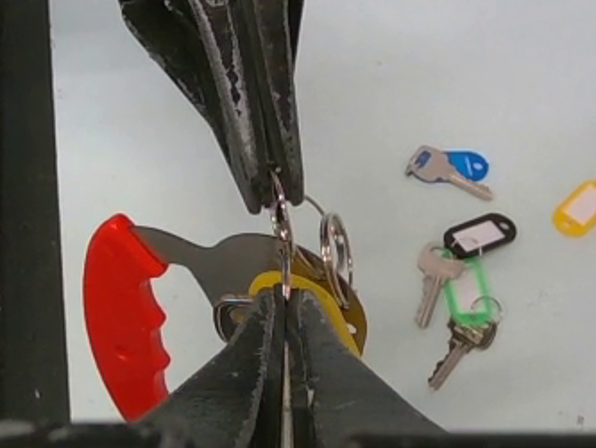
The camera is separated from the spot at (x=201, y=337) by 14.1 in.
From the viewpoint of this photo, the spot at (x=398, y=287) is 14.9 in away.
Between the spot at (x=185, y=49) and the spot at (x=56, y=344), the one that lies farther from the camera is the spot at (x=56, y=344).
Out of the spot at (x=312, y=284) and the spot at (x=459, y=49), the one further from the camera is the spot at (x=459, y=49).
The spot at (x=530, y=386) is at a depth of 13.9 in.
